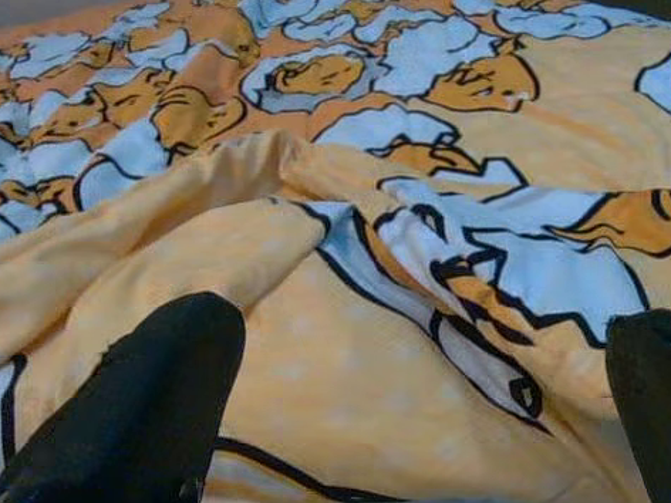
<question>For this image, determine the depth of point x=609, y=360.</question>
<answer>4.0 inches or so.</answer>
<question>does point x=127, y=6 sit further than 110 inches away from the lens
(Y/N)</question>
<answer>N.</answer>
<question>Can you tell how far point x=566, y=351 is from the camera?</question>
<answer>It's 9.2 inches away.</answer>
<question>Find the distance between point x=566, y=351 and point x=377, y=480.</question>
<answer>Somewhere around 4.1 inches.</answer>
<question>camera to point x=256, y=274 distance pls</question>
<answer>Roughly 12.5 inches.</answer>
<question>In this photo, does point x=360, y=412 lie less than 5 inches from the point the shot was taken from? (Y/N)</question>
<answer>N.</answer>
